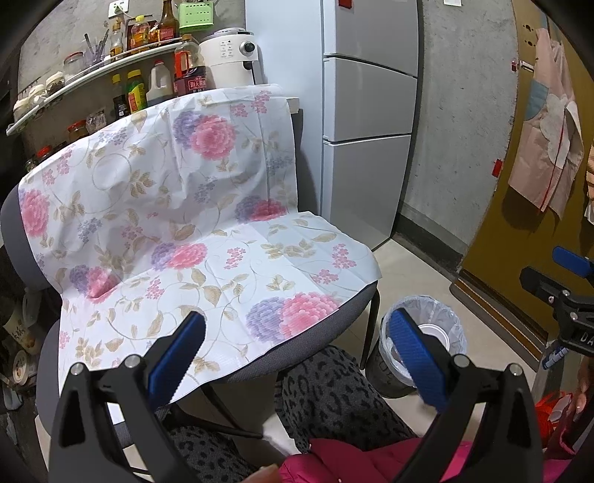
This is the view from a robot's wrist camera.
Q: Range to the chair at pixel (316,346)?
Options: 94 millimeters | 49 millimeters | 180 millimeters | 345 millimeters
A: 345 millimeters
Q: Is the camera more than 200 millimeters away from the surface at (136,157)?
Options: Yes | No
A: Yes
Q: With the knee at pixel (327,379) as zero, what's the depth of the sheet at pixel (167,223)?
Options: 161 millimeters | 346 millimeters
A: 161 millimeters
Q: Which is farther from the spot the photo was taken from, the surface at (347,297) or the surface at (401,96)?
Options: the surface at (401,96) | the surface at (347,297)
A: the surface at (401,96)
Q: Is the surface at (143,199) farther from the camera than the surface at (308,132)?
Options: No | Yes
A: No
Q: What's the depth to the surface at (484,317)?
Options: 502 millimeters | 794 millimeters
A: 794 millimeters
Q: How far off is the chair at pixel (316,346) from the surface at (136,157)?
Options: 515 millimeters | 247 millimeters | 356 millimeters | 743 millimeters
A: 515 millimeters
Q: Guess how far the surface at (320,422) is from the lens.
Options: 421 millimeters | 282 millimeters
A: 282 millimeters
